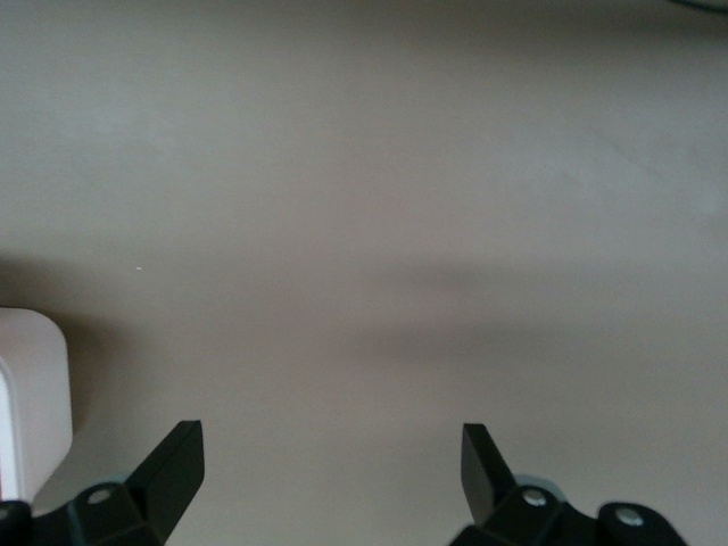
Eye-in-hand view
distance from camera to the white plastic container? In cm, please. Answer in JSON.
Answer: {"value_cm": 41.0}
